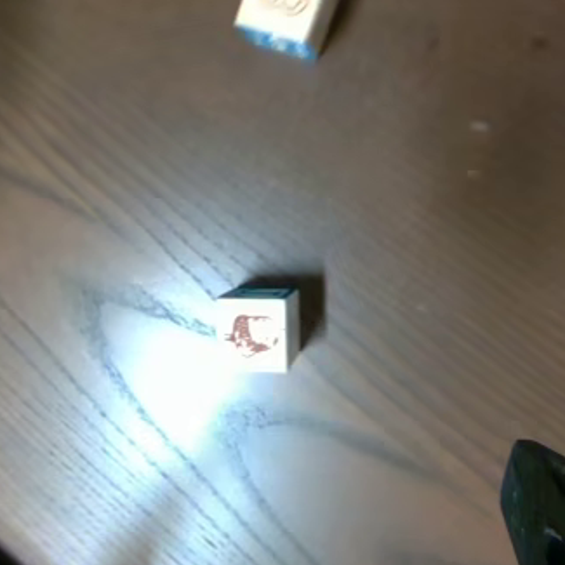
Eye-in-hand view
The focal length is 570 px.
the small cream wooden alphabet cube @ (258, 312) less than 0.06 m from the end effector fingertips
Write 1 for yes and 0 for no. 0
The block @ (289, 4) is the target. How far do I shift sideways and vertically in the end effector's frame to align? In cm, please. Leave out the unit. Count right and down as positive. [+2.8, -8.0]
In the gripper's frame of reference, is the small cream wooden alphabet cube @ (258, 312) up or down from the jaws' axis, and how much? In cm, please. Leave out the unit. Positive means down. +3.3
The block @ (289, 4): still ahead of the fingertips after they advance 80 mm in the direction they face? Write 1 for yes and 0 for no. 1
